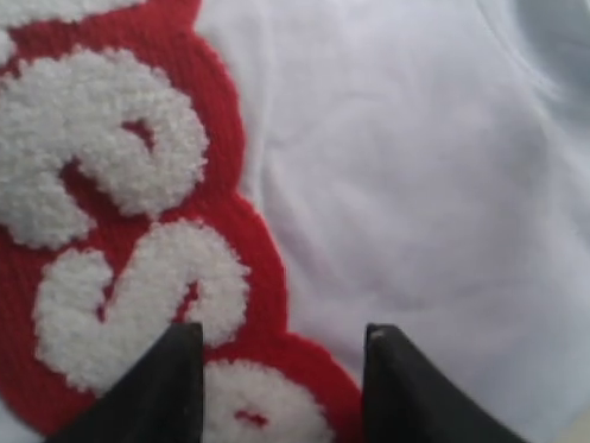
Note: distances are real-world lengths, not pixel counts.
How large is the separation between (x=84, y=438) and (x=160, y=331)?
0.155 ft

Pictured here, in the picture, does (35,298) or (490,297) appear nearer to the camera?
(35,298)

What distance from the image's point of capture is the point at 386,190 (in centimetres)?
16.0

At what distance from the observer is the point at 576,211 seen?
17.8 centimetres

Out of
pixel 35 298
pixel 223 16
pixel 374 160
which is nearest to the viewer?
pixel 35 298

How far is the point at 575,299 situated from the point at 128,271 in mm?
121

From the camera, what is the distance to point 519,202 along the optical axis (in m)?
0.17

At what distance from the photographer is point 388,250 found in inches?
6.06

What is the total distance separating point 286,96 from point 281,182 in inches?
0.90

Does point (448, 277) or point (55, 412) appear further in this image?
point (448, 277)

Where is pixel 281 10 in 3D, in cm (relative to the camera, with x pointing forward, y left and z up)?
(15.0, 0.3, 5.4)

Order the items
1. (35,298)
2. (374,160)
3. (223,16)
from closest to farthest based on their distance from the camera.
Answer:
(35,298) → (223,16) → (374,160)

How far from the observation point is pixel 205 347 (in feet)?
0.41

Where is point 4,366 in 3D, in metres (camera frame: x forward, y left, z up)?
(0.111, 0.055, -0.027)

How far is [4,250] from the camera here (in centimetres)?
11.1

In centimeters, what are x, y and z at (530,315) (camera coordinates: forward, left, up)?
(16.0, -6.3, -2.5)

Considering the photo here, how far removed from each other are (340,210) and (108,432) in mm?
87

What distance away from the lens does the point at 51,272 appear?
4.51 inches

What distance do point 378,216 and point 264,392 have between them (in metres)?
0.06

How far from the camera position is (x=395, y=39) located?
172mm

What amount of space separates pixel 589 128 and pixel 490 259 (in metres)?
0.07

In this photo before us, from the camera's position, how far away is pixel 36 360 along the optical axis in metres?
0.11

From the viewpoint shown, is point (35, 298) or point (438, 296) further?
point (438, 296)
